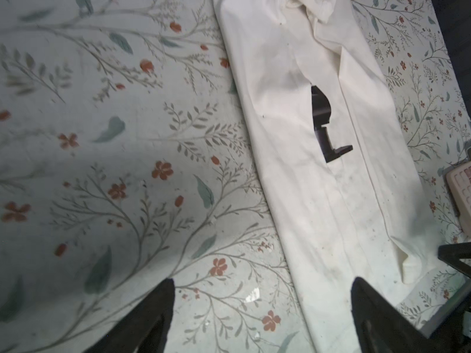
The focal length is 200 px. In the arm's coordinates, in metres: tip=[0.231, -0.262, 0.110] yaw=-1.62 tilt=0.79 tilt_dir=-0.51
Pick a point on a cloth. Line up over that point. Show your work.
Cloth: at (351, 212)
Going straight down, the gripper lands at: (215, 260)
Gap right in the picture ~ 0.173 m
Gap up in the picture ~ 0.045 m
Picture right, in the arm's axes = (cos(yaw), sin(yaw)) = (cos(-1.62), sin(-1.62)) = (-0.049, -0.999)
Picture up, in the arm's axes = (-sin(yaw), cos(yaw)) = (0.999, -0.049)
Move = gap right * picture right + gap up * picture up = 0.173 * (-0.049, -0.999) + 0.045 * (0.999, -0.049) = (0.036, -0.175) m
Target = tip + move = (0.231, -0.262) + (0.036, -0.175) = (0.267, -0.437) m
Distance to move = sqrt(0.036**2 + (-0.175)**2) = 0.179 m
Lined up to begin with (within 0.02 m)? 0.179 >= 0.02, so no
